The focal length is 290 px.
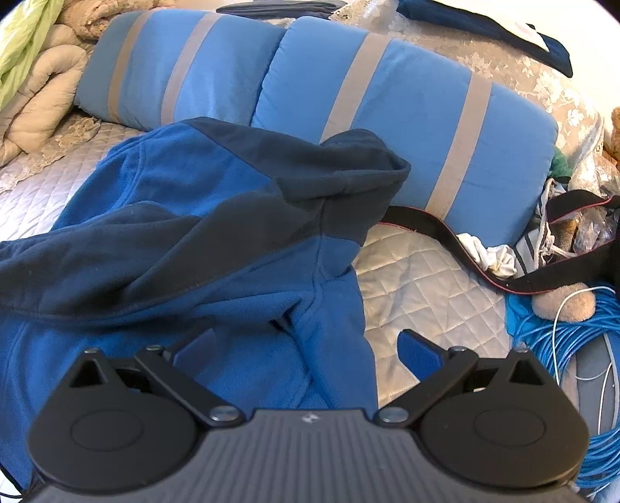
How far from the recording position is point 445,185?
463 millimetres

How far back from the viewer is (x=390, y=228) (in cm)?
47.2

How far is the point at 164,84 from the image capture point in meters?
0.529

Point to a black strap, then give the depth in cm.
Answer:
(446, 232), 47.3 cm

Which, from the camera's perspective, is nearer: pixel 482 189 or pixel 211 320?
pixel 211 320

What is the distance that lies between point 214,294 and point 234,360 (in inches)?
2.72

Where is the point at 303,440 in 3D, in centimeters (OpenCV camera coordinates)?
(-0.1, 3.6, 4.9)

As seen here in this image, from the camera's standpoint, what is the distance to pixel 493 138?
0.406 meters

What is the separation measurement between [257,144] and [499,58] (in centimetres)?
56.9

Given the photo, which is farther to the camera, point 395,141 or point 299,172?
point 395,141

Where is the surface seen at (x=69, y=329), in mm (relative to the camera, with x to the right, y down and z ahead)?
(-245, 74, 213)

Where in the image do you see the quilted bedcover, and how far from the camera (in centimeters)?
(419, 279), 41.4 centimeters

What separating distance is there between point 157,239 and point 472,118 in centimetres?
52.7

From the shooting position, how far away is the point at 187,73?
51.5 cm

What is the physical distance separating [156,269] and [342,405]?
21.0 centimetres

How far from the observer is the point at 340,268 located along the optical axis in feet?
1.171

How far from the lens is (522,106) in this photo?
37.4cm

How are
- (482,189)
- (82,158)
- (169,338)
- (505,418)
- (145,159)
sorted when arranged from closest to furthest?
(505,418), (169,338), (145,159), (482,189), (82,158)

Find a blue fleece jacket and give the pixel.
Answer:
(217,217)

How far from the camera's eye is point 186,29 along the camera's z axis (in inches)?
18.75
